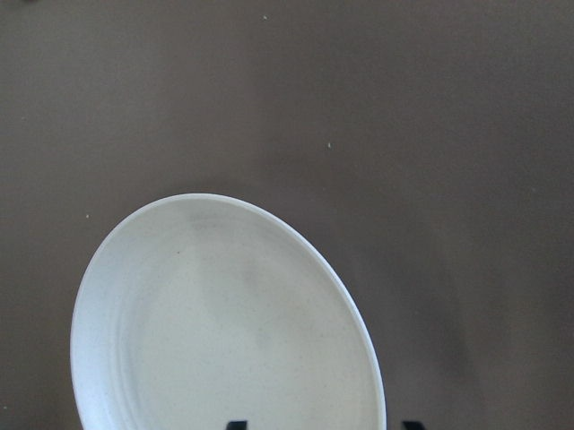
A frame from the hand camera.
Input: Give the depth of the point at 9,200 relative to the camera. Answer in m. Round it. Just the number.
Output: 0.33
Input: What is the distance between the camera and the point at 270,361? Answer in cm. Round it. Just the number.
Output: 22
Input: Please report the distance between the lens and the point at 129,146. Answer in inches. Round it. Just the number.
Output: 11
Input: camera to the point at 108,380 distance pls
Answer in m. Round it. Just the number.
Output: 0.26
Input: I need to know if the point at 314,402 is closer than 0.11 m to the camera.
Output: no
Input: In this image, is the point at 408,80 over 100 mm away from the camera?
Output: yes
